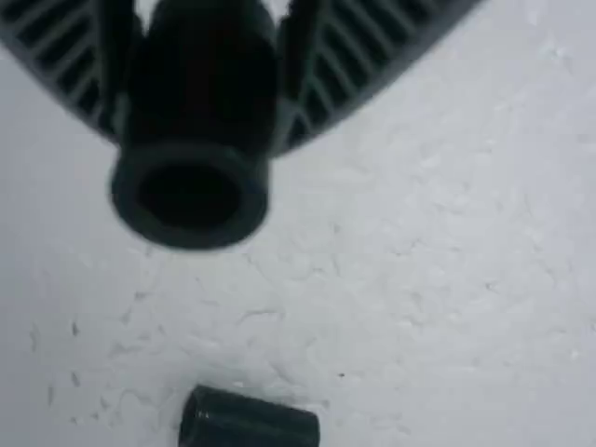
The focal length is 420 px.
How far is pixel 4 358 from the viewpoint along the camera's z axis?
0.26 metres

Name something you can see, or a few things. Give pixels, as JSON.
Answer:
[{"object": "black sleeve", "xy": [191, 191]}]
